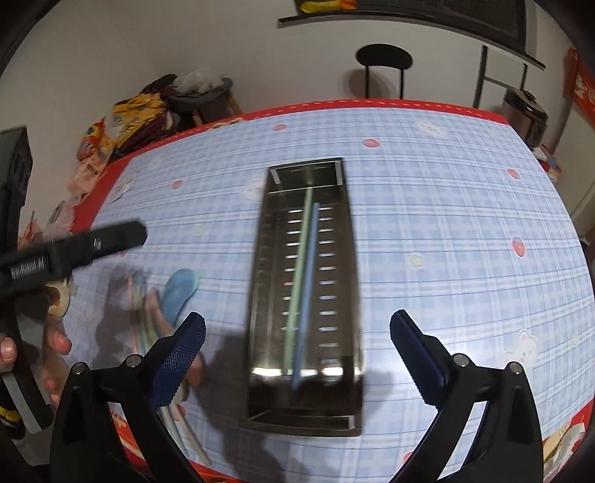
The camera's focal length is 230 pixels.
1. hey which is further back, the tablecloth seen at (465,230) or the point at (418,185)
point at (418,185)
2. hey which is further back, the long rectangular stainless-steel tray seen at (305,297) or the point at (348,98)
point at (348,98)
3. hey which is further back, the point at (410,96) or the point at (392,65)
point at (410,96)
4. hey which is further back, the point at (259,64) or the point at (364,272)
point at (259,64)
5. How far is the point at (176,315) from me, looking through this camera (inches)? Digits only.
9.2
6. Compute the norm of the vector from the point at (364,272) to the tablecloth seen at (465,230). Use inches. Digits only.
5.6
